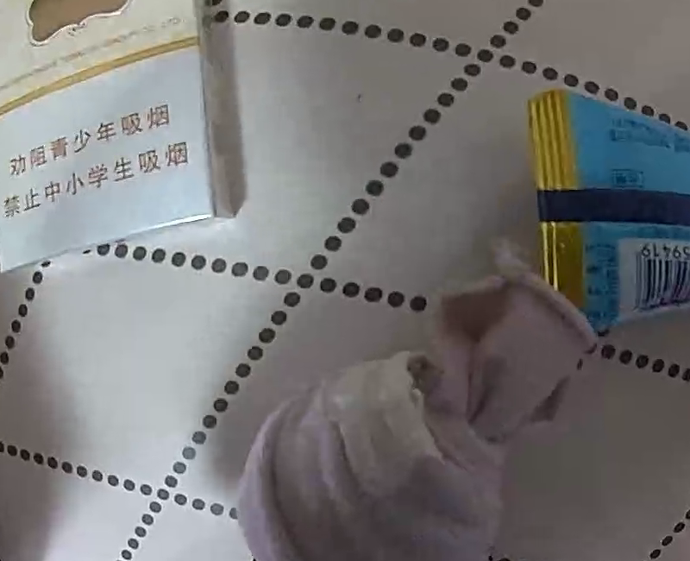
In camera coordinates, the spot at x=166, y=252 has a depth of 3.6in.
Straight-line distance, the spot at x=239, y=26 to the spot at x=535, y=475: 3.9in.
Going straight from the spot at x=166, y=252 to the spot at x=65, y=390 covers 1.4in.
